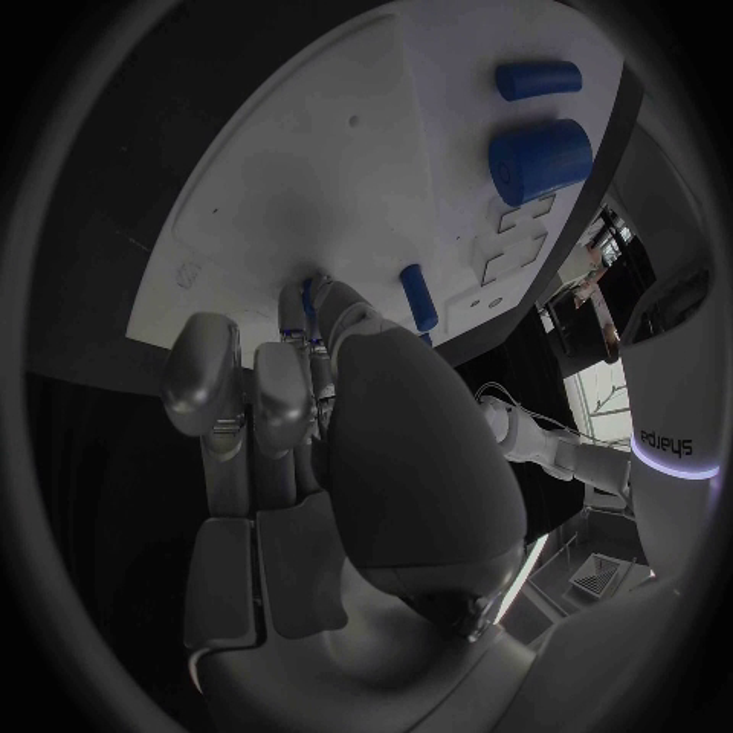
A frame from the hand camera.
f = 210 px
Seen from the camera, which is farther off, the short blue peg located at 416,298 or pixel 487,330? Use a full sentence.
Of the short blue peg located at 416,298 and pixel 487,330, the one sitting further away is pixel 487,330.

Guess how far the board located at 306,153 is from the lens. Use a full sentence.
The board located at 306,153 is at a depth of 6 cm.

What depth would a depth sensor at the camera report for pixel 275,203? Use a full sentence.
The distance between the lens and pixel 275,203 is 7 cm.

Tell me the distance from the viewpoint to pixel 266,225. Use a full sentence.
In camera coordinates, pixel 266,225 has a depth of 8 cm.

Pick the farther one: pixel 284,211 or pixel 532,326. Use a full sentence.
Of the pair pixel 284,211 and pixel 532,326, the one farther out is pixel 532,326.

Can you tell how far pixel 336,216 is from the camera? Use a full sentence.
Pixel 336,216 sits 9 cm from the camera.

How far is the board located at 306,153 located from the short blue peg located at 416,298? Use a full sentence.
The vector from the board located at 306,153 to the short blue peg located at 416,298 has a length of 10 cm.

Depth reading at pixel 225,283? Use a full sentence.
Pixel 225,283 is at a depth of 11 cm.

